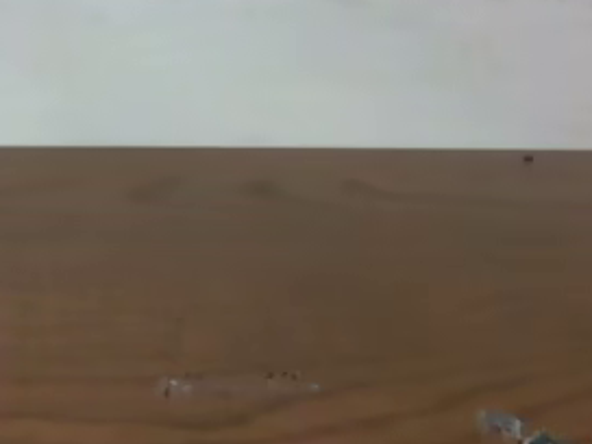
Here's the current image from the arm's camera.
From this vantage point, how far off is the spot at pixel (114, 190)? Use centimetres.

52.9

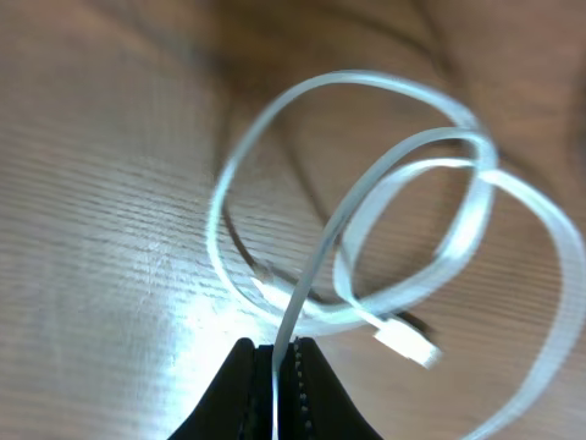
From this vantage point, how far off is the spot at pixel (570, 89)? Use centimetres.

17.7

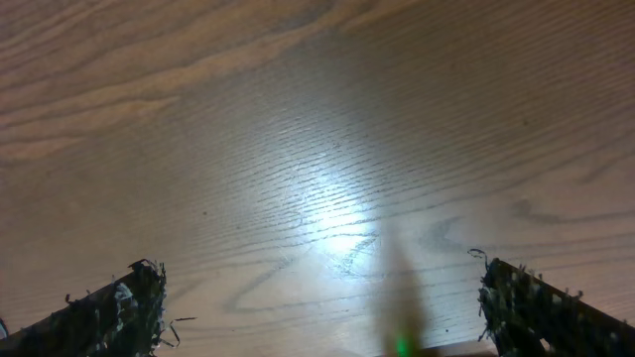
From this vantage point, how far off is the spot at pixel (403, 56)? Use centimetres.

23.5

